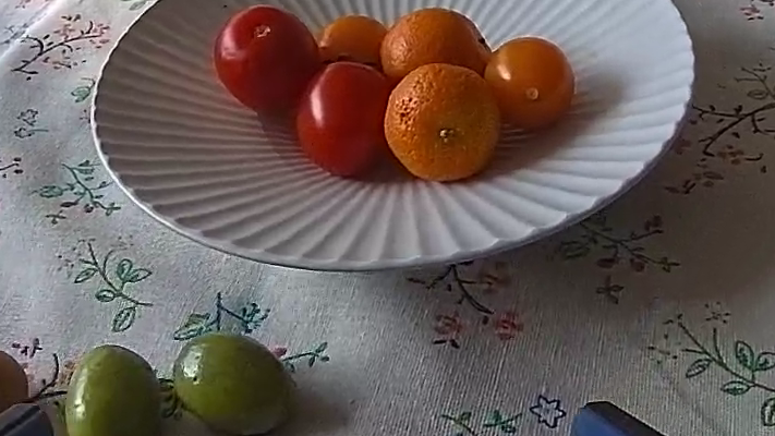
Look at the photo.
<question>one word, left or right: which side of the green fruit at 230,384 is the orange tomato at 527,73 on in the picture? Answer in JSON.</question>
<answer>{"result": "right"}</answer>
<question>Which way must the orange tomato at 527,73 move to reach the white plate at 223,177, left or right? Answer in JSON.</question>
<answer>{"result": "left"}</answer>
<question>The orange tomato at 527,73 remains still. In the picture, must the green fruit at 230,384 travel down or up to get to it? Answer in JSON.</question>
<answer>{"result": "up"}</answer>
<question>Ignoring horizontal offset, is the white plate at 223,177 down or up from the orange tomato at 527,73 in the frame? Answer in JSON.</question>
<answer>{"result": "down"}</answer>
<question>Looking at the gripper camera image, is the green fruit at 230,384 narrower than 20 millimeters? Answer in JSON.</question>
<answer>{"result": false}</answer>
